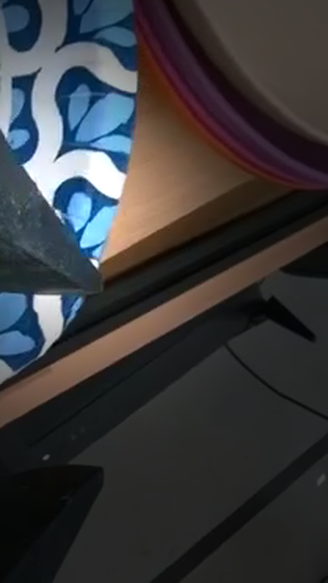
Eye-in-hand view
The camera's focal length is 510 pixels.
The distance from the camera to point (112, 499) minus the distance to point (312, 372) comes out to -39.6 cm.
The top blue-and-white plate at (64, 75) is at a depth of 13.7 cm.
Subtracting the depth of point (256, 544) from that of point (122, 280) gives -126.6 cm.
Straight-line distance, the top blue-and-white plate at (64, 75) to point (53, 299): 5.8 cm.
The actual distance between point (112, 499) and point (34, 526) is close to 124.6 cm.
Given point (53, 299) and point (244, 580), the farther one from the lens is point (244, 580).
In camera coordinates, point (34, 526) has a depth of 7.6 cm.
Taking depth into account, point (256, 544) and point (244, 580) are 11.7 cm apart.
